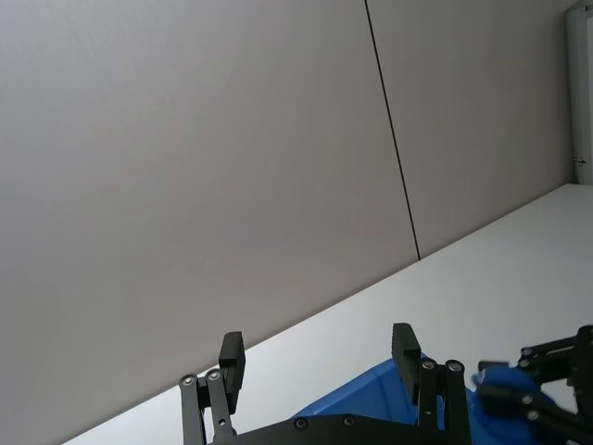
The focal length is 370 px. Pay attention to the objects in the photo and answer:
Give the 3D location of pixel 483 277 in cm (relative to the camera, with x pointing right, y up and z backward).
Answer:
(29.6, -9.7, -58.1)

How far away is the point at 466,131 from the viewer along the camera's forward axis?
69.7 cm

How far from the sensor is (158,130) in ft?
1.603

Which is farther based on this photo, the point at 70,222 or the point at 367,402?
the point at 70,222

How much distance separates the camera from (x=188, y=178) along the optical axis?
51.5 centimetres

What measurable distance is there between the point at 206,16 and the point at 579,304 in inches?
24.74

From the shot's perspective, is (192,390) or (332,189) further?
(332,189)

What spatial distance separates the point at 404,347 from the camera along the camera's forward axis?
16.1 centimetres

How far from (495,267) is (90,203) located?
616 millimetres

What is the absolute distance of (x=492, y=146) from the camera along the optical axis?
2.395ft

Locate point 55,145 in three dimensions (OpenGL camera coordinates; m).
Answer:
(-0.299, 0.089, -0.445)

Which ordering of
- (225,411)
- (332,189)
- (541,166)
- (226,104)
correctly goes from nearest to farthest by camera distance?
(225,411) → (226,104) → (332,189) → (541,166)

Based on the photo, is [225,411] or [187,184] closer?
[225,411]

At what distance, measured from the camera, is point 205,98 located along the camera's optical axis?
1.660ft

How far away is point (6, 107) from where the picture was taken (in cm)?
42.0

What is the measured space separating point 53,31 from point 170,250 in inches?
11.90

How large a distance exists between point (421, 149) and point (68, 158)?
55.8cm

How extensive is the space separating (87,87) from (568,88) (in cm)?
90.8

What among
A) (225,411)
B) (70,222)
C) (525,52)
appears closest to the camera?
(225,411)

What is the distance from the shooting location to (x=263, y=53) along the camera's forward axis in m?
0.527

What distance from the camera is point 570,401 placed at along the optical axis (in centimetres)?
36.3

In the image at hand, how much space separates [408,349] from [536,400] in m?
0.104

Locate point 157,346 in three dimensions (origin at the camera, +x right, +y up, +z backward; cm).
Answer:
(-20.8, -19.0, -53.5)
